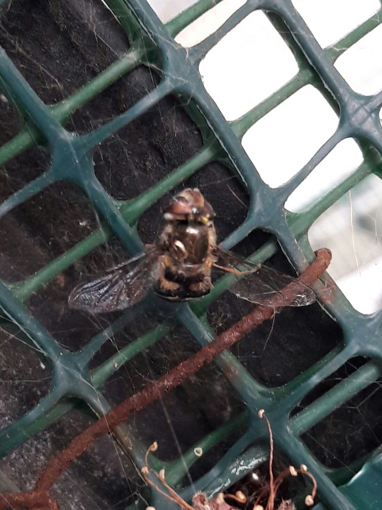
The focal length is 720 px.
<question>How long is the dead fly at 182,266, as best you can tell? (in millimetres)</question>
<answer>21 millimetres</answer>
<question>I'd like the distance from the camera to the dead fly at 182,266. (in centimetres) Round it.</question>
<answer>6 centimetres</answer>
